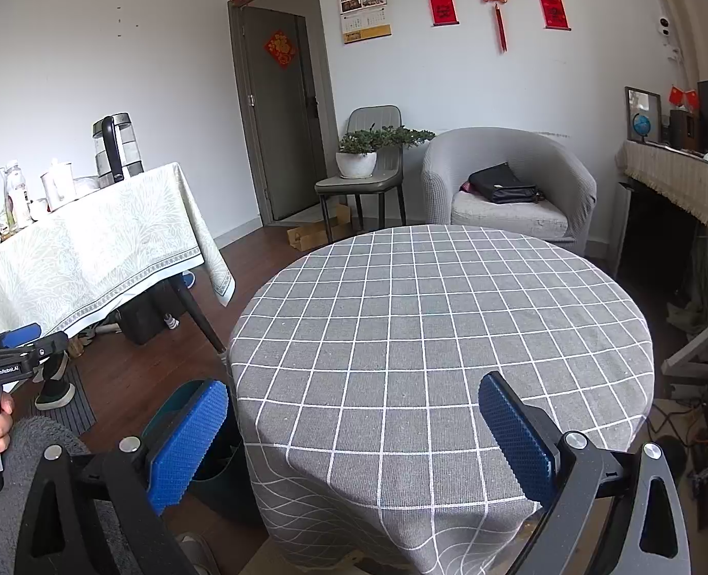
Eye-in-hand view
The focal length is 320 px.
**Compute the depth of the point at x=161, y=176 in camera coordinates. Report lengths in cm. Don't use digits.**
Sixty-five centimetres

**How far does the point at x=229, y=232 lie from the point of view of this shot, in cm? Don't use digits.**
Two hundred thirty-one centimetres

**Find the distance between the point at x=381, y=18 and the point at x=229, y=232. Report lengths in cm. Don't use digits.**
One hundred eighty-nine centimetres

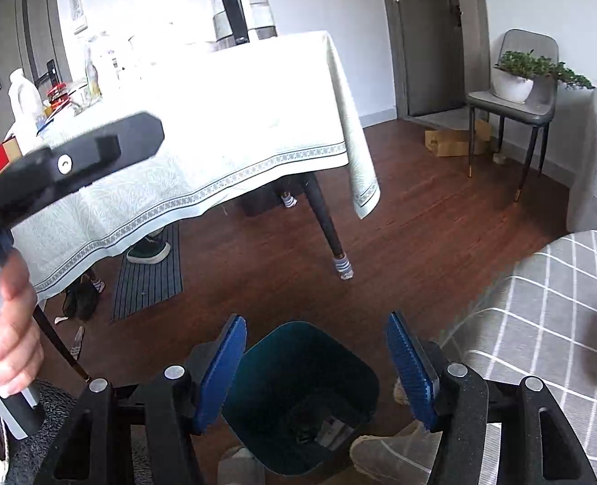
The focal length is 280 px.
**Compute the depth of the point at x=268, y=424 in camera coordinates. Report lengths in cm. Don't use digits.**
Fifty-five centimetres

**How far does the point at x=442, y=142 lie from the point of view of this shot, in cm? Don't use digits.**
One hundred forty-four centimetres

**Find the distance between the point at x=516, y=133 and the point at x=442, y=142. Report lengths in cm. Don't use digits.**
Fifty centimetres

